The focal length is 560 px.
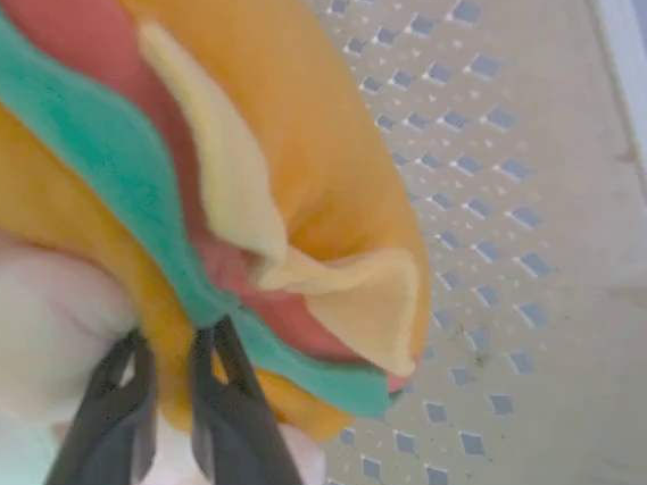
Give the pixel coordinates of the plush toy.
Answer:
(193, 76)

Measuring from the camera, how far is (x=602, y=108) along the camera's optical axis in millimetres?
115

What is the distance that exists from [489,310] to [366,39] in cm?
7.9

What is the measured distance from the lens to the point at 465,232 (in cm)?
16.2

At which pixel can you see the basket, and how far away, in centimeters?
(544, 224), 13.8 centimeters

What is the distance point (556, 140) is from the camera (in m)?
0.126

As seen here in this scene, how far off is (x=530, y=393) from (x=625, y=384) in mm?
23

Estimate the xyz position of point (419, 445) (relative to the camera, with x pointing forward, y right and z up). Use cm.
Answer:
(16.9, 2.7, -6.0)

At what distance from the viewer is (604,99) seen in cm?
11.4

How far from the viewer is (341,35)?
0.161m

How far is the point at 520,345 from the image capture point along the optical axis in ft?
0.505

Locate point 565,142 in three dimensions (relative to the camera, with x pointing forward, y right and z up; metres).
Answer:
(0.125, 0.047, 0.019)

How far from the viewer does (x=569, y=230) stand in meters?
0.133

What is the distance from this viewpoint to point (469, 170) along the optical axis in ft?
0.495

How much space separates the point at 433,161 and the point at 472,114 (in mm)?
21
